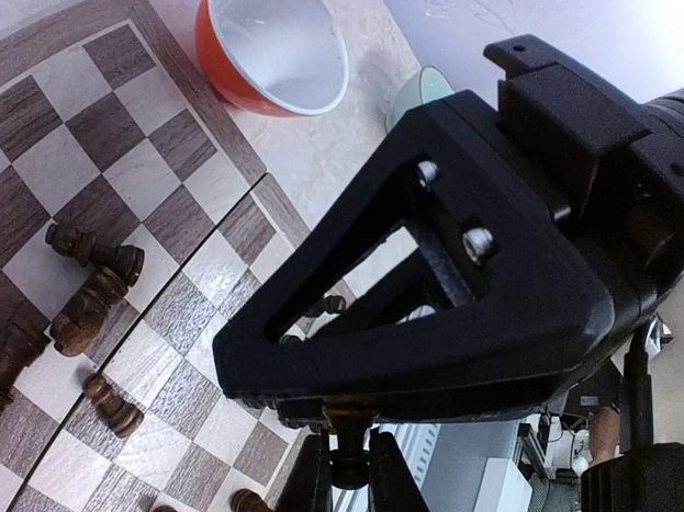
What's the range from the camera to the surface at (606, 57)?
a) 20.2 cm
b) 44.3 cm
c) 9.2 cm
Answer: b
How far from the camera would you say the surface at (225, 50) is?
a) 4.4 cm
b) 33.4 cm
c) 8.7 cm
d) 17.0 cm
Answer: d
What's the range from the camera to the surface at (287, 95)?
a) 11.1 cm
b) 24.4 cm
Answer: b
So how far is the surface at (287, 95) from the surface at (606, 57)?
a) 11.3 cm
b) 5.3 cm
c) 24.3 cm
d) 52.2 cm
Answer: d
